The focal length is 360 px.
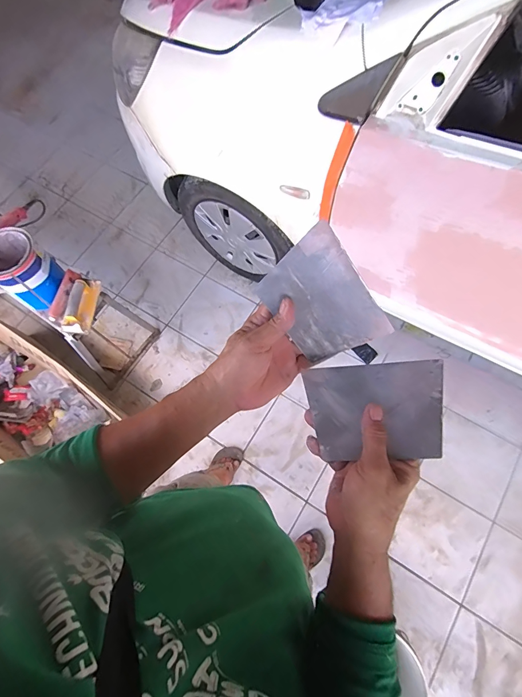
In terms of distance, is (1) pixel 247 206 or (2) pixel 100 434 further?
(1) pixel 247 206

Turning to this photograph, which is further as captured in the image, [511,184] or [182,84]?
[182,84]

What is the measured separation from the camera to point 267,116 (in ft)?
3.004

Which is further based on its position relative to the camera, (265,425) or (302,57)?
(265,425)

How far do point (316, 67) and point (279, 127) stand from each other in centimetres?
16.9

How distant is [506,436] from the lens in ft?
4.654

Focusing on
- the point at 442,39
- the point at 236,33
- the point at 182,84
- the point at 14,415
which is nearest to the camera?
the point at 442,39

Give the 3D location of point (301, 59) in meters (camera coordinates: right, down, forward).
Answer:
(0.088, -0.618, 0.769)

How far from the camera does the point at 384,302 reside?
4.010 feet

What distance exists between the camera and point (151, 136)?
3.914 feet

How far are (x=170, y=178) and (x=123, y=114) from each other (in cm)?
25.7

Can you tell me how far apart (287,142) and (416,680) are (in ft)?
4.644

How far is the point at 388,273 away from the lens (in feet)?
3.560

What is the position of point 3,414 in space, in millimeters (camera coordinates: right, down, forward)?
(-1015, 259, 1418)

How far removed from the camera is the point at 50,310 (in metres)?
1.160

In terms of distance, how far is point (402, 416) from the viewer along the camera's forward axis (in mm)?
360

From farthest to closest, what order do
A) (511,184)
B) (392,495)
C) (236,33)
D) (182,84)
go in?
(182,84)
(236,33)
(511,184)
(392,495)

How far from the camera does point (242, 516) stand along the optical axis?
1.333 ft

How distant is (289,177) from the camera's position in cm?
97.5

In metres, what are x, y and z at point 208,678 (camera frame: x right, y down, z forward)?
(-0.035, 0.220, 0.240)

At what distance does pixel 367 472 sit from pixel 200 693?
20.0cm

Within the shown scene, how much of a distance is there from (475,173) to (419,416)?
628mm

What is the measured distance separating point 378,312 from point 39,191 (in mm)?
2333
